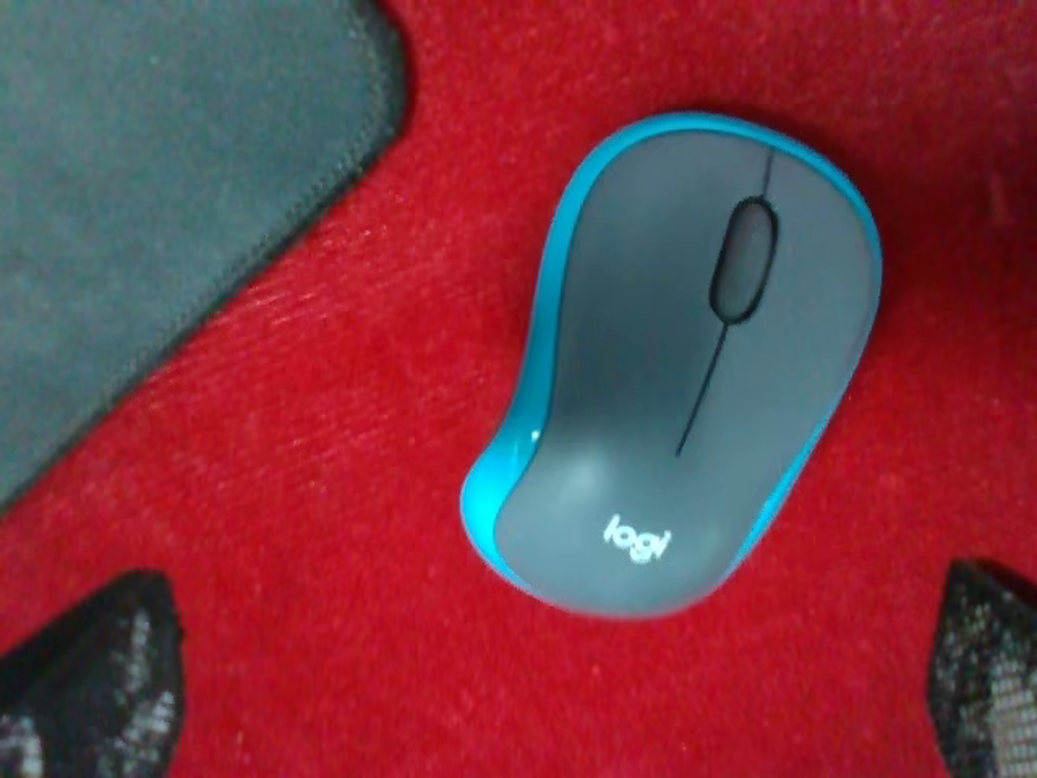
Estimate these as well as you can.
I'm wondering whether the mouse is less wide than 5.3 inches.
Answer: Yes.
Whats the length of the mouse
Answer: 3.6 inches.
